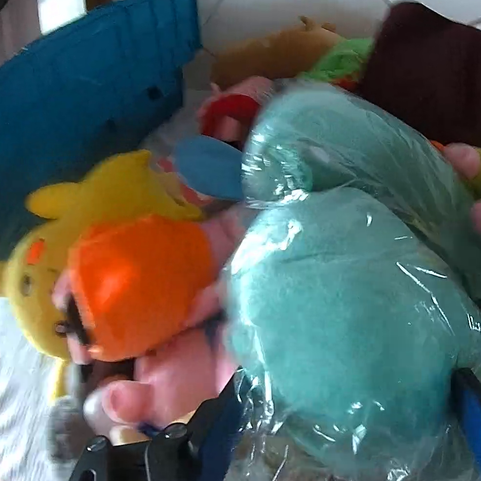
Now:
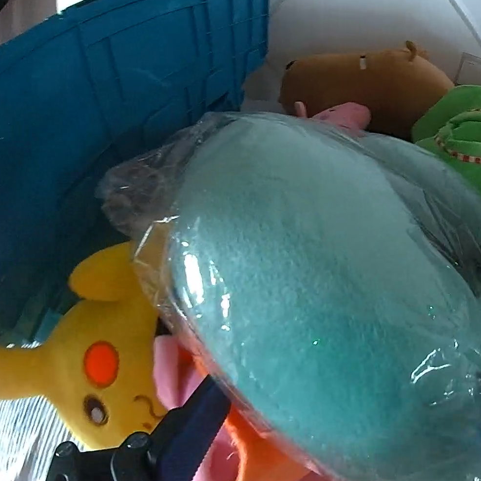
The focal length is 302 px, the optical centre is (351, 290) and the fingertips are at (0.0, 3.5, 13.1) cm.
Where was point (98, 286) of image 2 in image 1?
[47, 206]
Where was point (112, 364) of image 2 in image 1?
[39, 250]
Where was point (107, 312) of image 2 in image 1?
[50, 223]
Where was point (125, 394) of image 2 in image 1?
[43, 268]
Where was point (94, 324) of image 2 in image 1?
[39, 232]
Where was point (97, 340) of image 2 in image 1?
[37, 239]
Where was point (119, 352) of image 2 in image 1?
[45, 242]
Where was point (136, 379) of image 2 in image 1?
[55, 259]
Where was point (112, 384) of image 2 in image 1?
[38, 263]
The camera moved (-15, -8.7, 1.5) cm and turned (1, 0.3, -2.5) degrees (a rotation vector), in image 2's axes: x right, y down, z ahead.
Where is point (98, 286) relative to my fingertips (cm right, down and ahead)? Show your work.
Match in image 1: (47, 206)
Lens distortion: too large to triangulate
Estimated depth ≈ 13.4 cm
Right of the camera ≈ -15.3 cm
Down from the camera ≈ -0.3 cm
Offset = (right, down, depth) − fingertips = (-15.3, -0.3, 13.4) − (0.0, 3.5, 13.1) = (-15.3, -3.8, 0.3) cm
Would closing now pinch that exact spot? no
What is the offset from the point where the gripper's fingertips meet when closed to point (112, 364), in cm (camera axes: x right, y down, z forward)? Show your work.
Match in image 1: (39, 250)
Lens distortion: too large to triangulate
Estimated depth ≈ 12.5 cm
Right of the camera ≈ -13.3 cm
Down from the camera ≈ 4.1 cm
Offset = (right, down, depth) − fingertips = (-13.3, 4.1, 12.5) − (0.0, 3.5, 13.1) = (-13.3, 0.6, -0.6) cm
Would closing now pinch that exact spot? no
